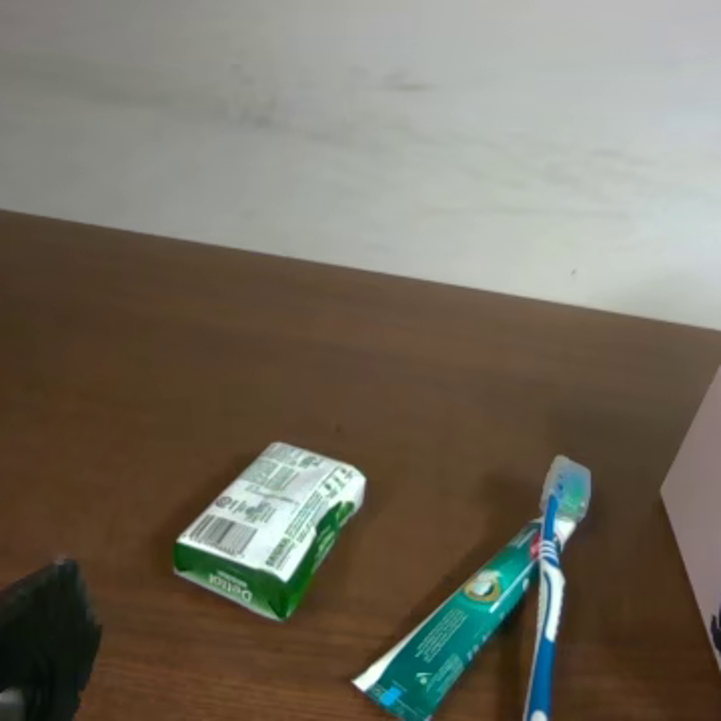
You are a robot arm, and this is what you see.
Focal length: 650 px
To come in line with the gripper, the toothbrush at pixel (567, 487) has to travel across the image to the left.
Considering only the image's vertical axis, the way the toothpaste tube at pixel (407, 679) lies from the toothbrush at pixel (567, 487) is down.
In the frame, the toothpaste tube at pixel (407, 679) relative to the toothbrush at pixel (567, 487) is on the left.
